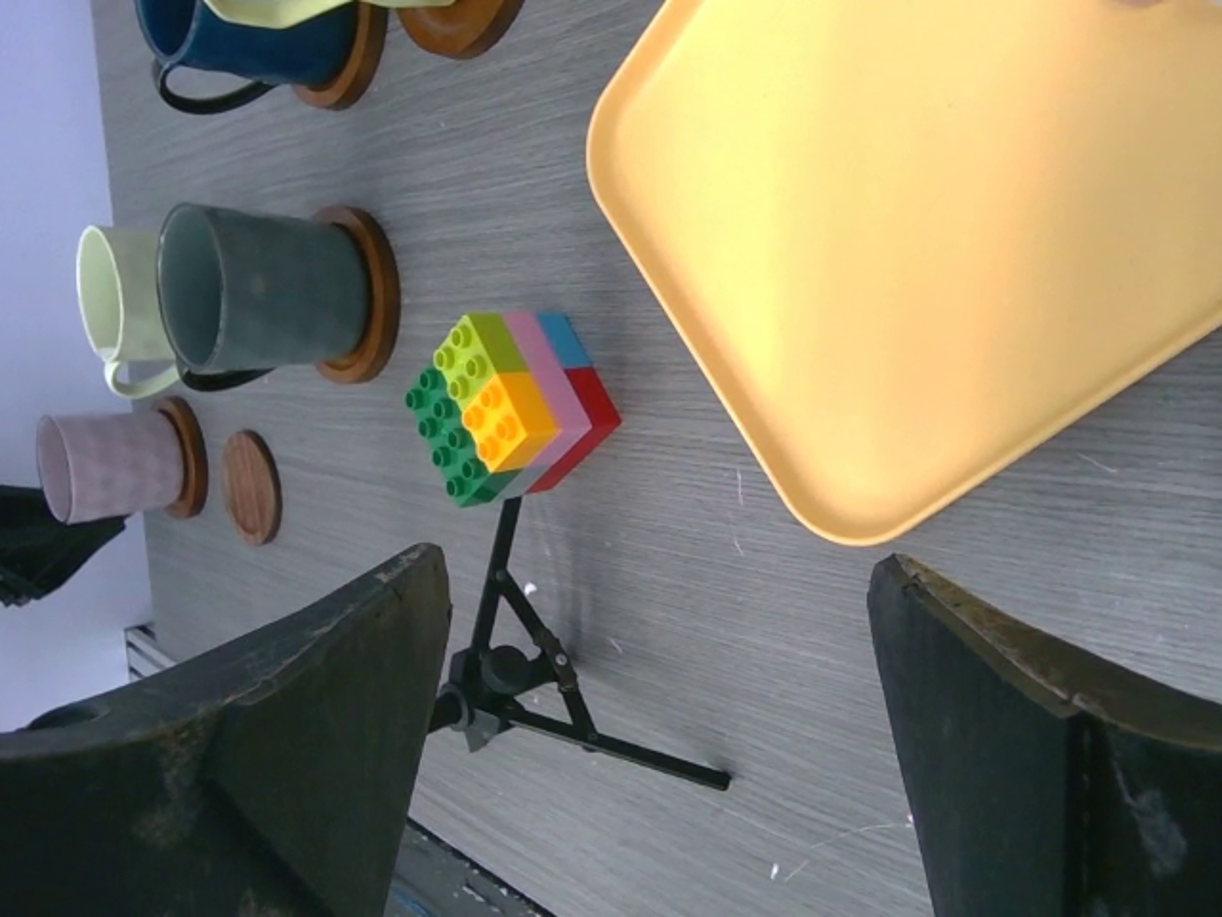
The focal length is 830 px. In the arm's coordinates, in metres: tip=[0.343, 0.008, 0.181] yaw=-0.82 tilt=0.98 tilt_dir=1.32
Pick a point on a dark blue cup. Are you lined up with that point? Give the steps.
Dark blue cup: pixel (293, 56)
Spot straight below the gripper: (962, 485)
Gap right in the picture ≈ -0.368 m
Gap up in the picture ≈ 0.216 m
Picture right, in the arm's axes = (cos(yaw), sin(yaw)) = (cos(-0.82), sin(-0.82)) = (0.682, -0.731)
Picture up, in the arm's axes = (-sin(yaw), cos(yaw)) = (0.731, 0.682)
Move = gap right · picture right + gap up · picture up = -0.368 · (0.682, -0.731) + 0.216 · (0.731, 0.682) = (-0.093, 0.416) m
Target = tip + move = (0.343, 0.008) + (-0.093, 0.416) = (0.250, 0.424) m
Distance to move = √((-0.093)² + 0.416²) = 0.426 m
Lined up (within 0.02 m)? 0.426 ≥ 0.02, so no
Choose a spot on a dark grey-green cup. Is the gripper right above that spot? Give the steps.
Dark grey-green cup: pixel (264, 277)
Spot straight below the gripper: (962, 485)
Gap right in the picture ≈ -0.353 m
Gap up in the picture ≈ 0.091 m
Picture right, in the arm's axes = (cos(yaw), sin(yaw)) = (cos(-0.82), sin(-0.82)) = (0.682, -0.731)
Picture up, in the arm's axes = (-sin(yaw), cos(yaw)) = (0.731, 0.682)
Move = gap right · picture right + gap up · picture up = -0.353 · (0.682, -0.731) + 0.091 · (0.731, 0.682) = (-0.174, 0.320) m
Target = tip + move = (0.343, 0.008) + (-0.174, 0.320) = (0.169, 0.328) m
Distance to move = √((-0.174)² + 0.320²) = 0.364 m
Lined up (within 0.02 m)? 0.364 ≥ 0.02, so no
